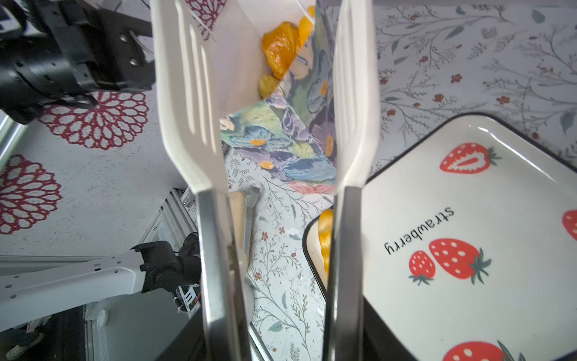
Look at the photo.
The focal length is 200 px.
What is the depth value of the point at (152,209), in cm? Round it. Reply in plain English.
The depth of the point at (152,209) is 70 centimetres.

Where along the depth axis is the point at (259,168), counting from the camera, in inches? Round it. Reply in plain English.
The distance from the camera to the point at (259,168) is 20 inches.

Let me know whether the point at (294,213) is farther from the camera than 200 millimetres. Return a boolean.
true

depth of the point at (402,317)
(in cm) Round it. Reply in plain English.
The z-distance from the camera to the point at (402,317) is 28 centimetres.

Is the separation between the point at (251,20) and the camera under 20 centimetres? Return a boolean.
false

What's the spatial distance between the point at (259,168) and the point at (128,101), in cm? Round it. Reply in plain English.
From the point at (259,168) to the point at (128,101) it is 38 centimetres.

